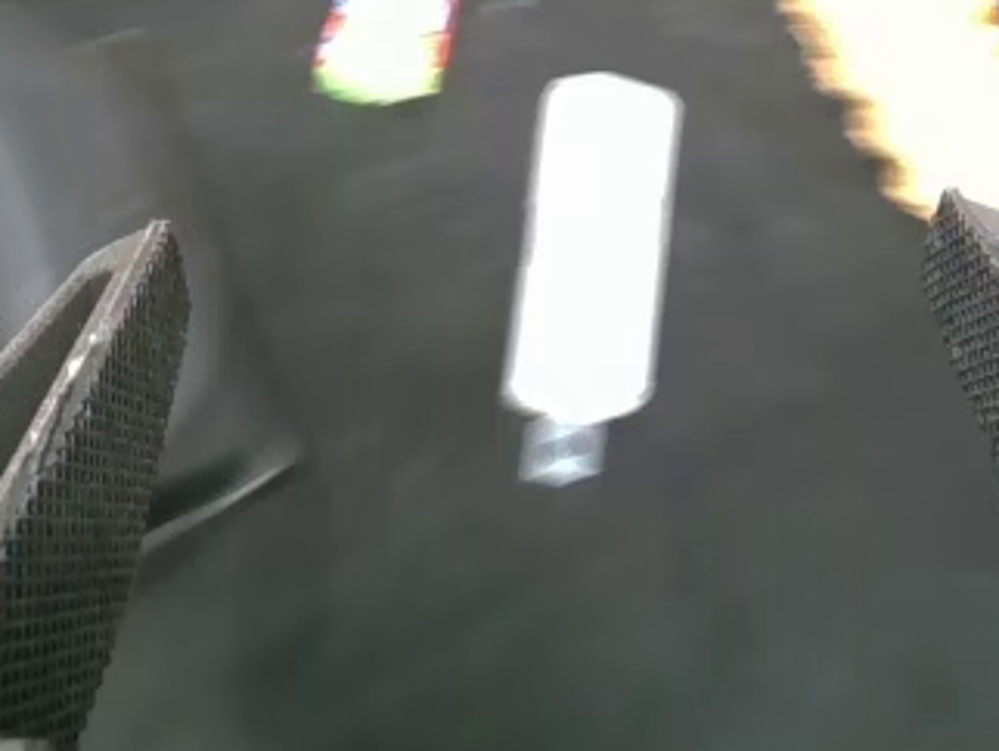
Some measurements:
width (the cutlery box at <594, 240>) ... 0.051 metres.
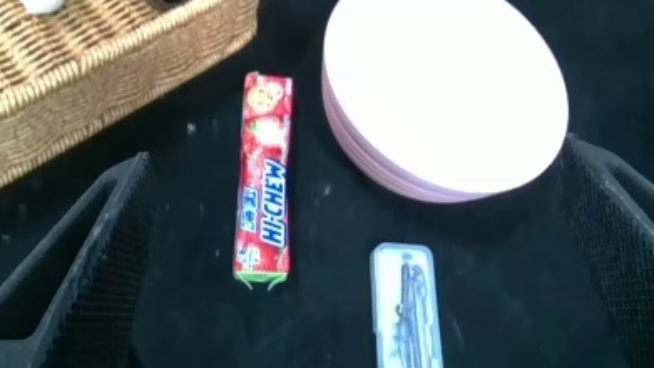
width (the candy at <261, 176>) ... 0.025 metres.
